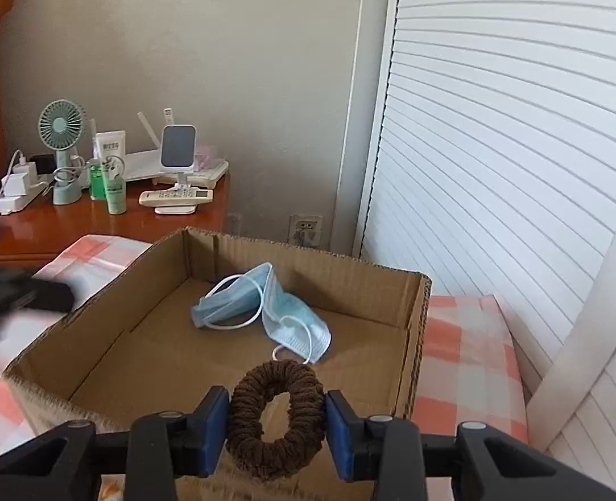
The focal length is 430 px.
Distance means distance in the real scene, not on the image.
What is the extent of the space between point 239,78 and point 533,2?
679 millimetres

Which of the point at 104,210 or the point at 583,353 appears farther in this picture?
the point at 104,210

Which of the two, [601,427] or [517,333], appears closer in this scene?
[601,427]

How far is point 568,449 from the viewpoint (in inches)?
11.17

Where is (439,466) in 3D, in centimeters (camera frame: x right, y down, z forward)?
(3.3, 5.1, 9.0)

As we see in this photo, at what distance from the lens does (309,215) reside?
1105mm

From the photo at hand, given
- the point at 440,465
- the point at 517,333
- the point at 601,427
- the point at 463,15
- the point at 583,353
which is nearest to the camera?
the point at 440,465

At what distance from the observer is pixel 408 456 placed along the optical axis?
8.1cm

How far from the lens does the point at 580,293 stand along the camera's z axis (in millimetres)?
340

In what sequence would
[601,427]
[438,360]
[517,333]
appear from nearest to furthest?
[601,427] < [438,360] < [517,333]

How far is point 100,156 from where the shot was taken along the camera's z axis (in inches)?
26.45

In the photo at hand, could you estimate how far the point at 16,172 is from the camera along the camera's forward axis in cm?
72.2

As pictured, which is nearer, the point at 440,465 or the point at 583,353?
the point at 440,465

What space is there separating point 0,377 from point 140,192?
0.567 metres

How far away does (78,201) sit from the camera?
0.767m

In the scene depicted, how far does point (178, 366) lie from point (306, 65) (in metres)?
0.787

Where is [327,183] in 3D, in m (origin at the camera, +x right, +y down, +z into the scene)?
(0.051, -0.169, 1.064)

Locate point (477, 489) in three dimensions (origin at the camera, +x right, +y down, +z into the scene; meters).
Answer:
(0.035, 0.046, 0.070)

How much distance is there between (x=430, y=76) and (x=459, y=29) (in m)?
0.123

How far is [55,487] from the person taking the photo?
58 millimetres

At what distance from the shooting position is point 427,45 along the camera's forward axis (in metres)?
0.669

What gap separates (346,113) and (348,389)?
0.790 meters

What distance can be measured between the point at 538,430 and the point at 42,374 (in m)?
0.419
